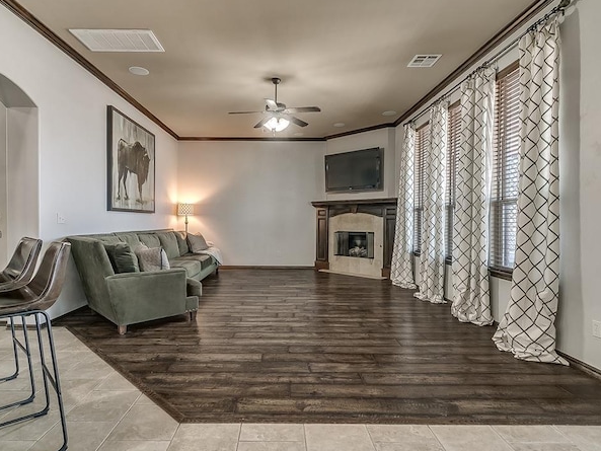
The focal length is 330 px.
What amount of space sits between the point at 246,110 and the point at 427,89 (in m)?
2.83

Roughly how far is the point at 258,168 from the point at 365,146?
2.38 meters

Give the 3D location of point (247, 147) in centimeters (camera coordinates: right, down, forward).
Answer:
(-119, -175, 752)

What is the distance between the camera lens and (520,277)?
2770 mm

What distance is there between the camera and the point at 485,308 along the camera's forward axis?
3470 mm

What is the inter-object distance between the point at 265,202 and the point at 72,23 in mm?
4794

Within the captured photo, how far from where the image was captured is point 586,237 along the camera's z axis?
96.4 inches

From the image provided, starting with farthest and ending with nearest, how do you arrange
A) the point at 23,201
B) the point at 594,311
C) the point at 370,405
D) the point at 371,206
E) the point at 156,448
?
1. the point at 371,206
2. the point at 23,201
3. the point at 594,311
4. the point at 370,405
5. the point at 156,448

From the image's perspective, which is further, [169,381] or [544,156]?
[544,156]

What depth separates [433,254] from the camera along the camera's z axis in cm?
461

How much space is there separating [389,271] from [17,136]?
18.4 ft

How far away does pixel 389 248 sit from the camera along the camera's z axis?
6259mm

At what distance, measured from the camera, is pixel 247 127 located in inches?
261

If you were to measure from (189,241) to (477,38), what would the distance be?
5.56 meters

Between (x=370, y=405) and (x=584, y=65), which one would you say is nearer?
(x=370, y=405)

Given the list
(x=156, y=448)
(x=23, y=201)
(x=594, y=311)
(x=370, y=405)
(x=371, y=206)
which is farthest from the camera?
(x=371, y=206)

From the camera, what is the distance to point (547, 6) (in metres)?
2.84

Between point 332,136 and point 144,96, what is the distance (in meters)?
3.81

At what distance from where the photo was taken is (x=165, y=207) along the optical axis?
6.77 meters

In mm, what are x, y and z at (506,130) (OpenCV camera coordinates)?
(2050, -948, 3386)

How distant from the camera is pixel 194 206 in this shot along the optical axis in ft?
24.6

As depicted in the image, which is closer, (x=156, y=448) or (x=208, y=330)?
(x=156, y=448)

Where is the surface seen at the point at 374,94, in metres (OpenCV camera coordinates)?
(1.09, -1.94, 5.01)
